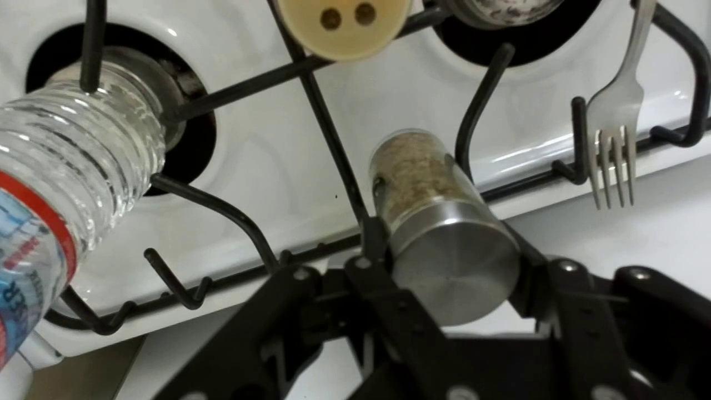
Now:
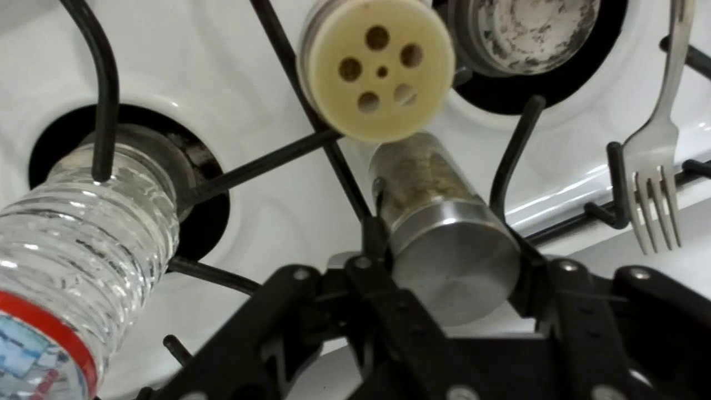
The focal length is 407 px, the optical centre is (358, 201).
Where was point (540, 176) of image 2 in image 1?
[516, 131]
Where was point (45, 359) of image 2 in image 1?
[27, 227]
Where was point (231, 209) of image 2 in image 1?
[217, 139]
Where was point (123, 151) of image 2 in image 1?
[114, 71]
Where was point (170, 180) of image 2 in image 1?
[159, 103]
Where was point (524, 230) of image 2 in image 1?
[495, 183]
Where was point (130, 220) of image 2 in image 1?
[117, 132]
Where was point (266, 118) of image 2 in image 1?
[254, 50]
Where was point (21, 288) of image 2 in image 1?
[11, 167]
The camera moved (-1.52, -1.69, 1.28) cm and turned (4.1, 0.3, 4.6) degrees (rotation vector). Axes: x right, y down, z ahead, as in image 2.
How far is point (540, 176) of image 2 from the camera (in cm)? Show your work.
In image 1: (516, 131)
Lens distortion: small
Corrected for the turn = (516, 131) rotated by (-4.1, -0.3, -4.6) degrees = (507, 149)
Shift in x = 507 - 540 = -33 px
Pixels from centre = 507 - 358 = 149 px
Depth = (focal length · move right - pixels from centre · move ahead) / shift = (407 · (-1.52) - 149 · 1.28) / (-33) = (-618.64 - 190.72) / (-33) = -809.36 / (-33) = 24.5 cm
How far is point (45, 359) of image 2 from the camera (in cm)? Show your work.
In image 1: (27, 227)
Lens distortion: small
Corrected for the turn = (27, 227) rotated by (-4.1, -0.3, -4.6) degrees = (25, 284)
Shift in y = 284 - 359 = -75 px
Pixels from centre = 284 - 201 = 83 px
Depth = (focal length · move down - pixels from centre · move ahead) / shift = (407 · (-1.69) - 83 · 1.28) / (-75) = (-687.83 - 106.24) / (-75) = -794.07 / (-75) = 10.6 cm
